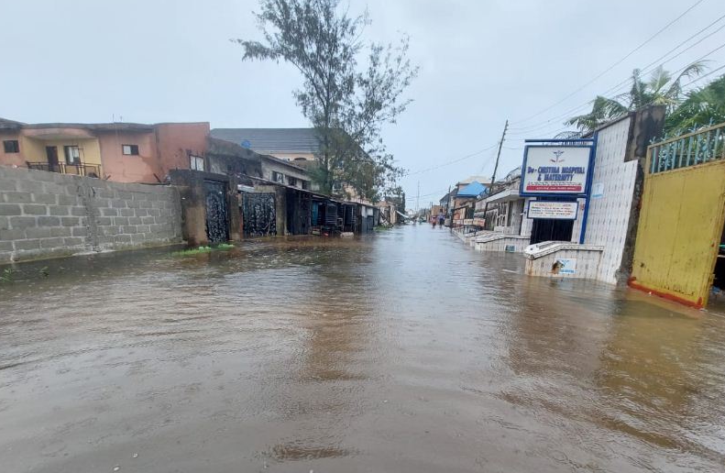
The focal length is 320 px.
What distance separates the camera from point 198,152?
782 inches

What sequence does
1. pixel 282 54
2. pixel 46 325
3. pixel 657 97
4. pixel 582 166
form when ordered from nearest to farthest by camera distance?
pixel 46 325, pixel 582 166, pixel 657 97, pixel 282 54

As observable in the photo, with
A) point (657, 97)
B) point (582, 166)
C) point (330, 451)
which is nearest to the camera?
point (330, 451)

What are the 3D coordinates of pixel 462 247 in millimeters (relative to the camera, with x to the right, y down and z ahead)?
(5398, 586, 16579)

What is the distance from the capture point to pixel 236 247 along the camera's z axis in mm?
12660

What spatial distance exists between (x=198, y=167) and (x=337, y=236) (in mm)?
9710

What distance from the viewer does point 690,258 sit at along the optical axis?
5.22 m

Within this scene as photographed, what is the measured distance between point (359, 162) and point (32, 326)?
2204cm

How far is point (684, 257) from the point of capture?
5358 mm

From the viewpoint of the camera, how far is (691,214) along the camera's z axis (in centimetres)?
527

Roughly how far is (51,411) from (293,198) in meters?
18.9

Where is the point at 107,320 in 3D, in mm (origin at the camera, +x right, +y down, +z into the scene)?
(-3106, 1037, 4008)

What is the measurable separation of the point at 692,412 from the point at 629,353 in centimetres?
111

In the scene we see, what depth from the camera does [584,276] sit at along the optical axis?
7696 mm

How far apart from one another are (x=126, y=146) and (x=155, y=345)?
74.4 feet

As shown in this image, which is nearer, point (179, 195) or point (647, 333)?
point (647, 333)

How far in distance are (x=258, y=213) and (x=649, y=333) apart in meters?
15.9

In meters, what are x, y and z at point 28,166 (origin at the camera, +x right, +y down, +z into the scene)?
(-21.06, -4.39, 21.34)

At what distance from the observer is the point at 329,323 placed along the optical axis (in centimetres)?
405

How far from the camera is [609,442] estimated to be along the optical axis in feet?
6.23

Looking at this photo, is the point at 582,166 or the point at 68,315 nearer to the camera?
the point at 68,315

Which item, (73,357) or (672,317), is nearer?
(73,357)

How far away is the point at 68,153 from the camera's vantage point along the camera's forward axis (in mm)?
22292
